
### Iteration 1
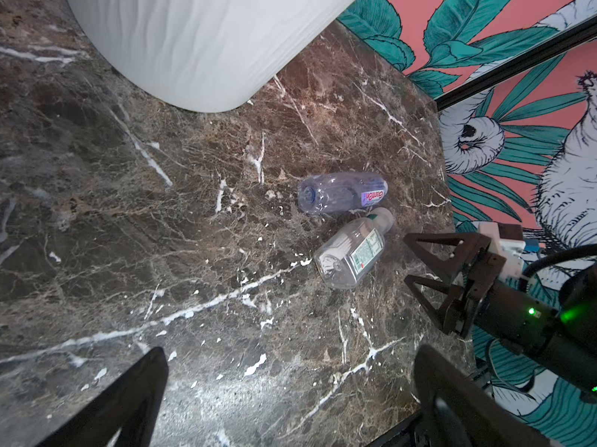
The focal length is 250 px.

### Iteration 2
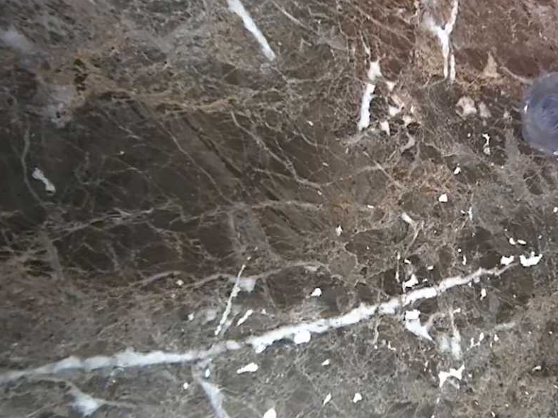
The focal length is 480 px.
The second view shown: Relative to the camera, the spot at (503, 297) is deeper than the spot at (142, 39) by 2.0 inches.
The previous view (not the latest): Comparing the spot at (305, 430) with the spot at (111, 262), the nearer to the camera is the spot at (111, 262).
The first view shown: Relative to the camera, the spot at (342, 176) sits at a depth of 14.2 inches.
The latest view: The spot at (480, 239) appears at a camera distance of 10.7 inches.
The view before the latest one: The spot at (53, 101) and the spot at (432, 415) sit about 12.7 inches from each other.
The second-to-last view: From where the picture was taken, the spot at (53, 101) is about 8.1 inches away.
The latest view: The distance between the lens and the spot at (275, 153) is 9.2 inches.
